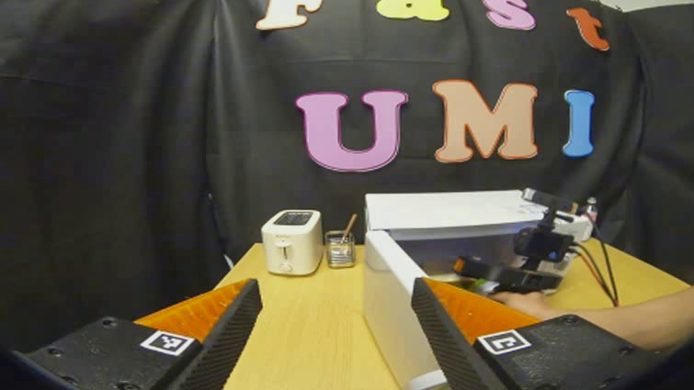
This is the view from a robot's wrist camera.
> What is the depth value of the spot at column 297, row 27, in centimeters?
71.2 cm.
> Camera distance of the spot at column 239, row 171, in centimeters?
84.4 cm.
> Would you say the spot at column 388, row 165 sits under 200 cm away from the camera? Write 1 for yes and 0 for no.
1
> camera to the spot at column 429, row 73 distance pls
Give it in centimeters.
73.7 cm.
> How far into the scene is the spot at column 456, row 171, counting from the camera, in centimeters?
81.9 cm.
> What's the distance from my viewpoint to the spot at column 226, row 81, in centimeters?
76.5 cm.
> I want to know how far the spot at column 423, row 159 is from the camera. Give it in centimeters.
81.3 cm.
